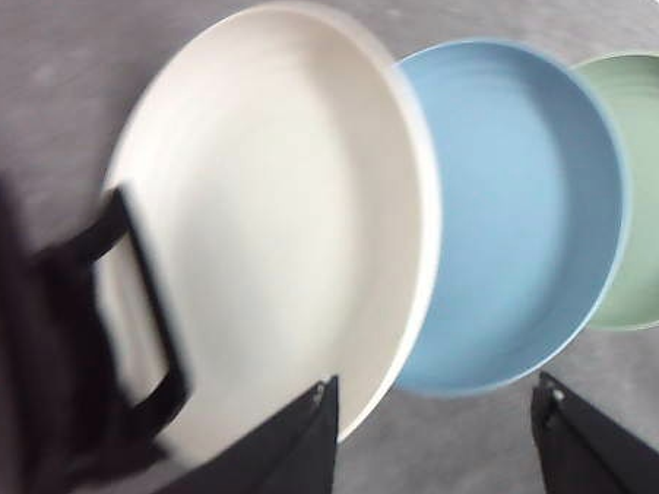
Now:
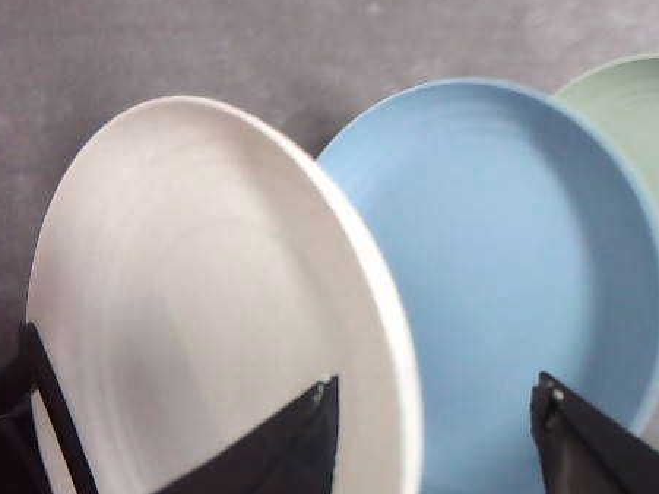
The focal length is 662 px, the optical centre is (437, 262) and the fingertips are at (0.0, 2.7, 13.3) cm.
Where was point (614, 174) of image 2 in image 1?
[599, 128]
